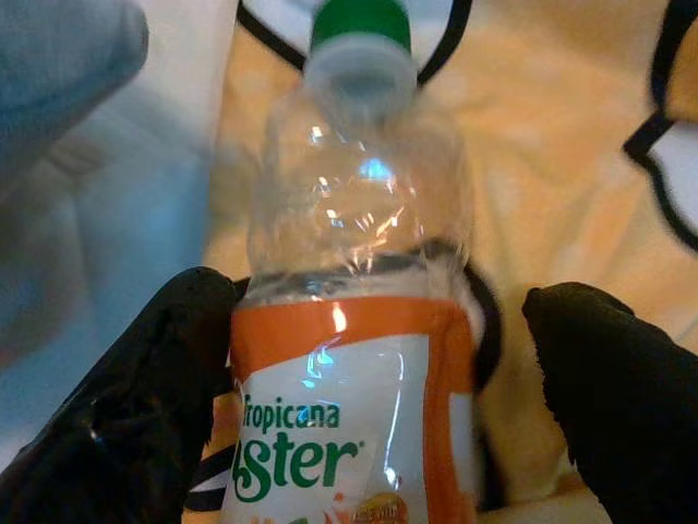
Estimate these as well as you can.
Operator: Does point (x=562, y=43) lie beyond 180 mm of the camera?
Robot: No.
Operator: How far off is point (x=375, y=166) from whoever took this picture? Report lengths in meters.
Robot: Maybe 0.091 m.
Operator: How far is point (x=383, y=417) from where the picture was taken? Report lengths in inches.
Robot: 2.9 in or so.
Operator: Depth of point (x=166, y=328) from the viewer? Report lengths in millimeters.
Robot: 72 mm or so.
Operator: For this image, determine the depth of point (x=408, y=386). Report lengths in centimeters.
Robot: 7.6 cm, roughly.
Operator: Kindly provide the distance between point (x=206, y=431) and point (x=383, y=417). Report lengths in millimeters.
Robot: Straight line: 31 mm.
